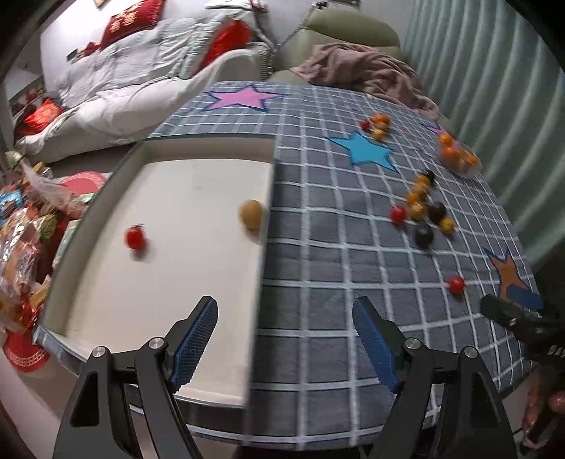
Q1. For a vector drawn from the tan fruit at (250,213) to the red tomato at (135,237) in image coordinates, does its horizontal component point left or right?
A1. left

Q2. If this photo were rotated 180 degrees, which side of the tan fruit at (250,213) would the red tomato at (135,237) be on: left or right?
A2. right

